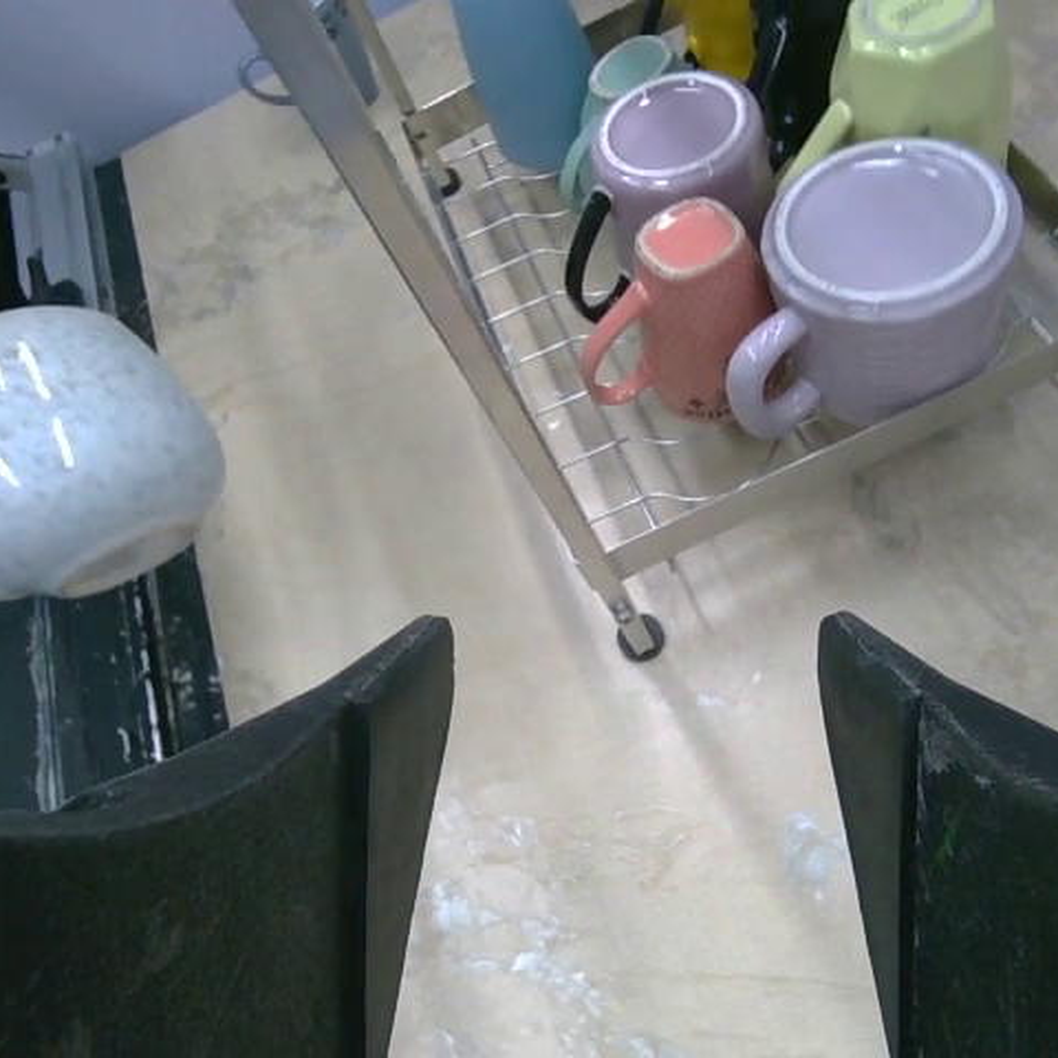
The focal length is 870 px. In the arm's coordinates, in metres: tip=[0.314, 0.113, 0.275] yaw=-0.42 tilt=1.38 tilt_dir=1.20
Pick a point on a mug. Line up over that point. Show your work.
Mug: at (69, 452)
Spot straight below the gripper: (767, 849)
Offset right in the picture ≈ -0.204 m
Offset up in the picture ≈ 0.101 m
Picture right, in the arm's axes = (cos(yaw), sin(yaw)) = (cos(-0.42), sin(-0.42)) = (0.913, -0.408)
Picture up, in the arm's axes = (-sin(yaw), cos(yaw)) = (0.408, 0.913)
Move = offset right · picture right + offset up · picture up = -0.204 · (0.913, -0.408) + 0.101 · (0.408, 0.913) = (-0.145, 0.175) m
Target = tip + move = (0.314, 0.113) + (-0.145, 0.175) = (0.169, 0.288) m
Distance to move = √((-0.145)² + 0.175²) = 0.227 m
Lined up already (within 0.02 m)? 0.227 ≥ 0.02, so no
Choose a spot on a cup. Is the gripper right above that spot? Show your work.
Cup: at (682, 137)
Spot straight below the gripper: (767, 849)
Offset right in the picture ≈ -0.008 m
Offset up in the picture ≈ 0.294 m
Picture right, in the arm's axes = (cos(yaw), sin(yaw)) = (cos(-0.42), sin(-0.42)) = (0.913, -0.408)
Picture up, in the arm's axes = (-sin(yaw), cos(yaw)) = (0.408, 0.913)
Move = offset right · picture right + offset up · picture up = -0.008 · (0.913, -0.408) + 0.294 · (0.408, 0.913) = (0.113, 0.272) m
Target = tip + move = (0.314, 0.113) + (0.113, 0.272) = (0.427, 0.385) m
Distance to move = √(0.113² + 0.272²) = 0.295 m
Lined up (within 0.02 m)? 0.295 ≥ 0.02, so no
